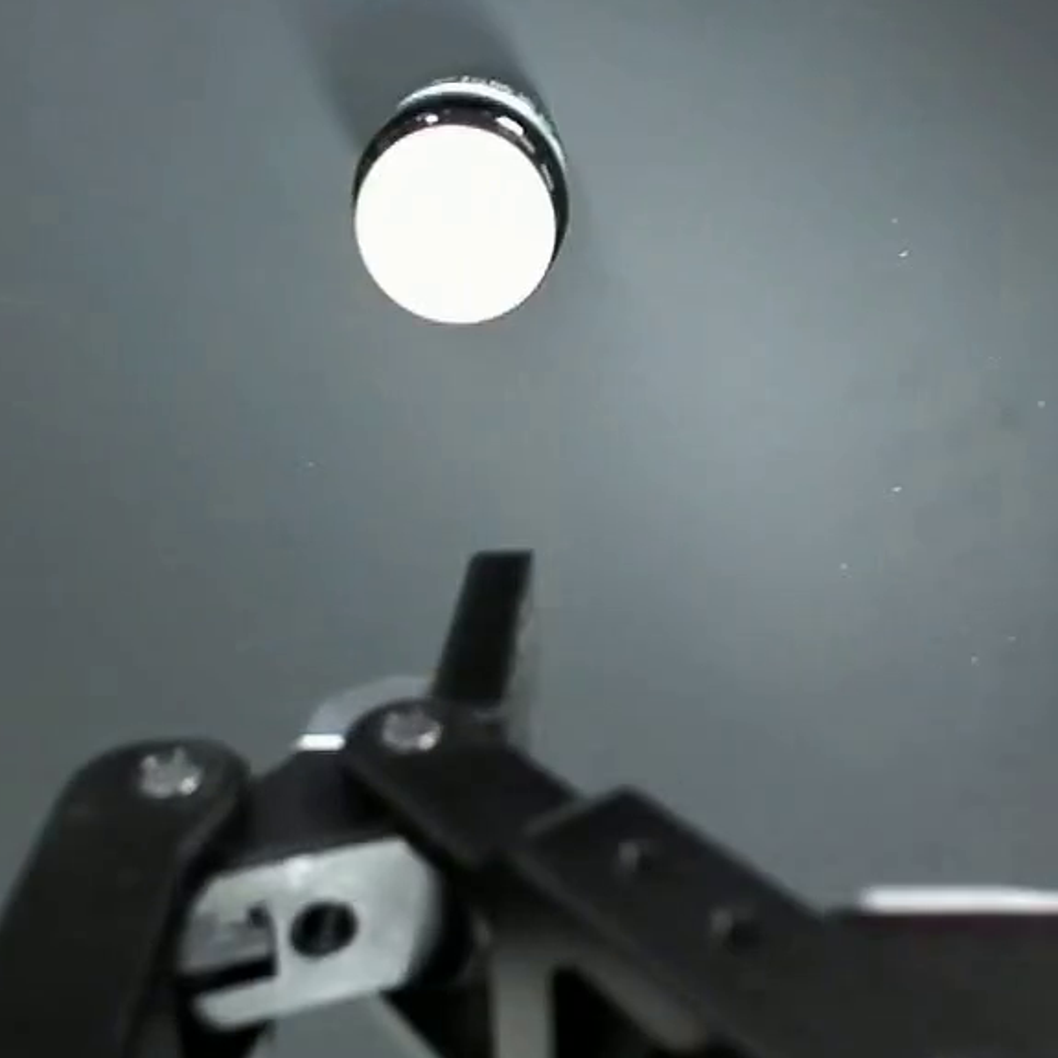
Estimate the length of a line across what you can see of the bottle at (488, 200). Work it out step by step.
Physical span ≈ 5.9 cm
Edges: (352, 200), (567, 200)
Span in pixels = 567 - 352 = 215 px
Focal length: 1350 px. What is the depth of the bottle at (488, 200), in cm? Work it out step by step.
Distance from the camera = focal length × physical span / span in pixels = 1350 × 5.9 / 215 = 37.0 cm
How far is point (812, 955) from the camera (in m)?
0.082
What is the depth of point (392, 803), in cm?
10.6
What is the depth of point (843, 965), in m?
0.080
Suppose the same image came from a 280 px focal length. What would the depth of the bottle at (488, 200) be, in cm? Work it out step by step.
Distance from the camera = focal length × physical span / span in pixels = 280 × 5.9 / 215 = 7.7 cm
